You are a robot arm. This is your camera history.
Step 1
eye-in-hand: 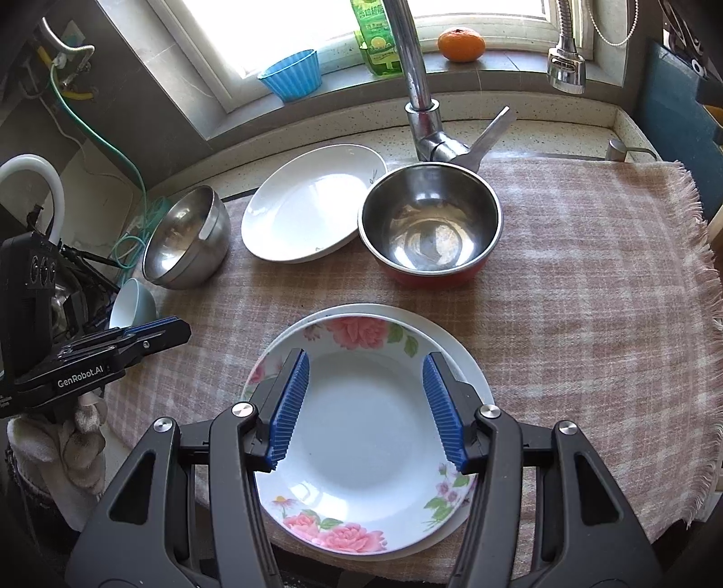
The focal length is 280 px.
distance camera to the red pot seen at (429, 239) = 234mm
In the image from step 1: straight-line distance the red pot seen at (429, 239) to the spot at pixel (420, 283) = 57mm
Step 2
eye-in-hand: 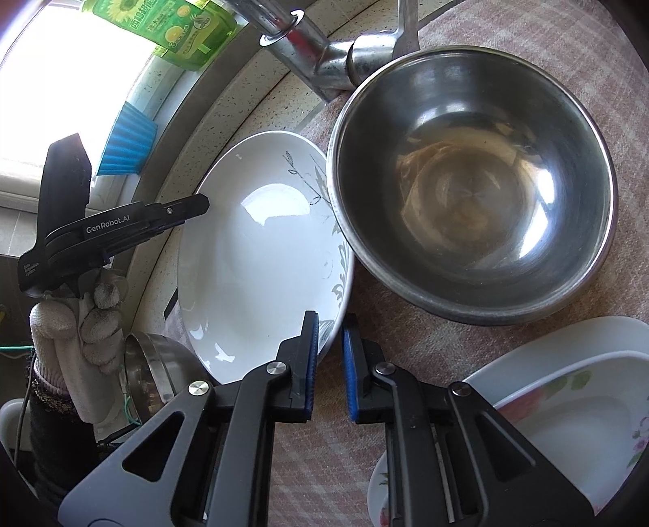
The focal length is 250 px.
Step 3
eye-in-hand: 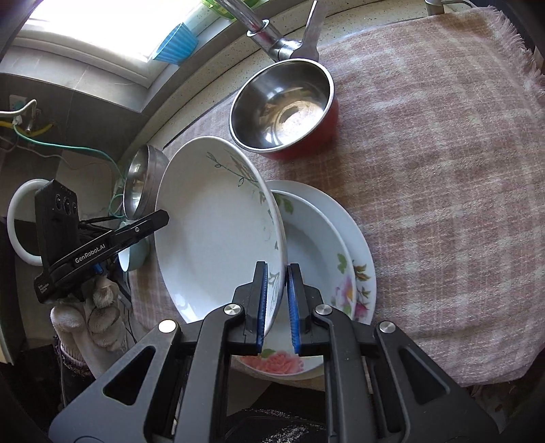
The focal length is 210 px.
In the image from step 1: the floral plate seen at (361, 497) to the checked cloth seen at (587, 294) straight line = 246mm
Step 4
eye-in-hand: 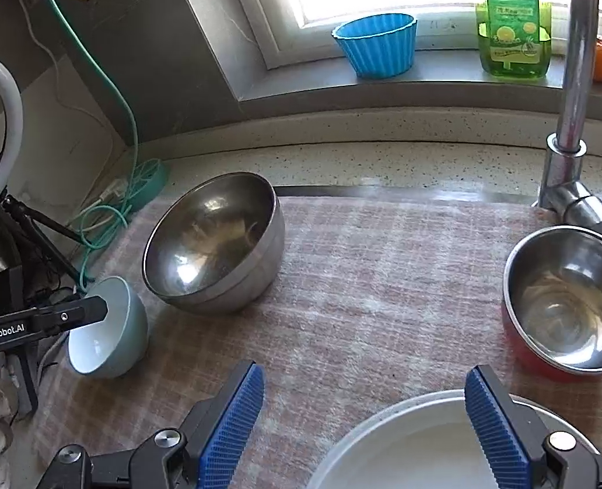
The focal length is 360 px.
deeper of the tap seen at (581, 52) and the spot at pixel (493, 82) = the spot at pixel (493, 82)
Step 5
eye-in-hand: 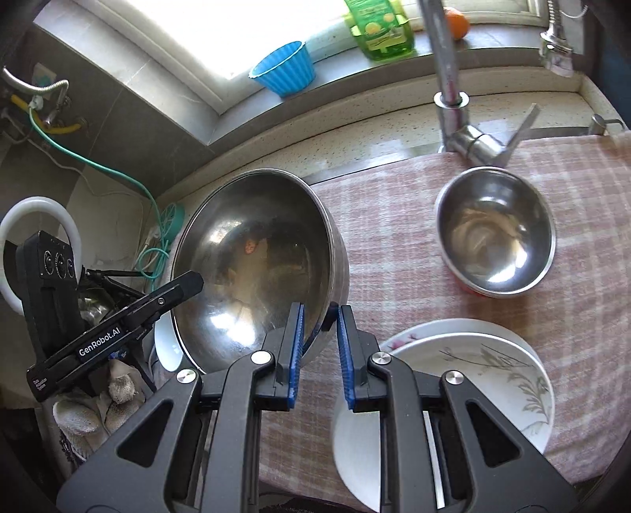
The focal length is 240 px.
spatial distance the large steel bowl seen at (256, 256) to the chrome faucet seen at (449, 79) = 233mm
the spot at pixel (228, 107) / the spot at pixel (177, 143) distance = 147mm
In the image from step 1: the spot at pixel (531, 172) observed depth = 252mm
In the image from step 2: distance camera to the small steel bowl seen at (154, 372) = 143mm
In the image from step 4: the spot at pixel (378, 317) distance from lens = 278mm
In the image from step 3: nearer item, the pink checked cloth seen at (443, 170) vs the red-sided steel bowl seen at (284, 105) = the pink checked cloth
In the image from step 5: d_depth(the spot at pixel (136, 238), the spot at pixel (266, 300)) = 418mm
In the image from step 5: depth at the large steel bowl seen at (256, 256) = 177mm
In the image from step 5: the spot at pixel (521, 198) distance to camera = 153mm
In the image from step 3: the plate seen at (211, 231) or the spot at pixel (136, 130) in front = the plate seen at (211, 231)
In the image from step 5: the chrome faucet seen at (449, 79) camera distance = 157mm
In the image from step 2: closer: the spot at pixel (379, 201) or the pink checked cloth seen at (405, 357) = the spot at pixel (379, 201)
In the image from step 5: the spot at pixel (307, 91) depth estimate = 338mm
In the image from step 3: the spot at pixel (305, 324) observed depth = 72mm
